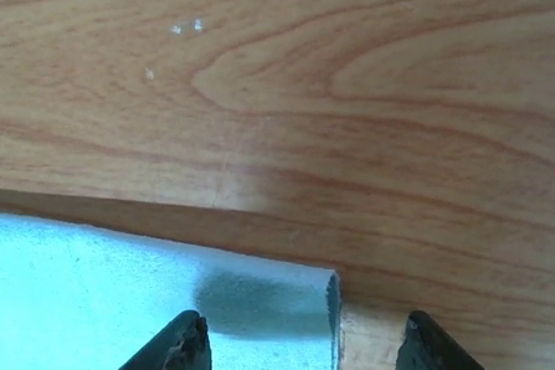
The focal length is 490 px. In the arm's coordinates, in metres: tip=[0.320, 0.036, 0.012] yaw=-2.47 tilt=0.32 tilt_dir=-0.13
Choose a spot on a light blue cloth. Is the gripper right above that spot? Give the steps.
Light blue cloth: at (24, 311)
Spot straight below the gripper: (302, 328)
Offset right in the picture: about -0.067 m
Offset up in the picture: about -0.006 m (as if seen from straight overhead; perspective puts the point's pixel above the landing spot)
Picture right, in the arm's axes = (cos(yaw), sin(yaw)) = (cos(-2.47), sin(-2.47)) = (-0.783, -0.622)
Picture up, in the arm's axes = (-sin(yaw), cos(yaw)) = (0.622, -0.783)
Move = offset right * picture right + offset up * picture up = -0.067 * (-0.783, -0.622) + (-0.006) * (0.622, -0.783) = (0.049, 0.046) m
Target = tip + move = (0.320, 0.036) + (0.049, 0.046) = (0.369, 0.082) m
Length of the move = sqrt(0.049^2 + 0.046^2) = 0.067 m
Lined up (within 0.02 m)? 0.067 >= 0.02, so no
